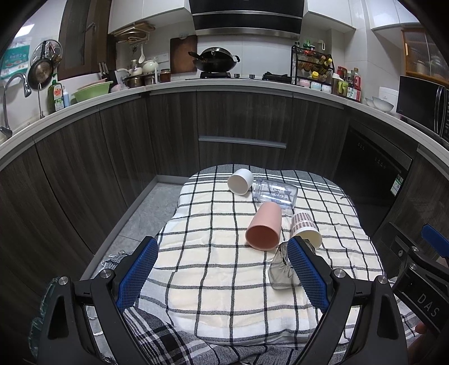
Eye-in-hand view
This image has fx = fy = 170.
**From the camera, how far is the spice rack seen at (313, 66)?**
Around 0.968 m.

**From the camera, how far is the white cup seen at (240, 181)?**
Around 0.494 m.

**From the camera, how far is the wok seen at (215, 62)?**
Around 0.940 m.

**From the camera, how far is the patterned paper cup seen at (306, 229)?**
Around 0.316 m.

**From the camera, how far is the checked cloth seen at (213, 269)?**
Around 0.316 m.

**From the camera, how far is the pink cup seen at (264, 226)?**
Around 0.349 m.

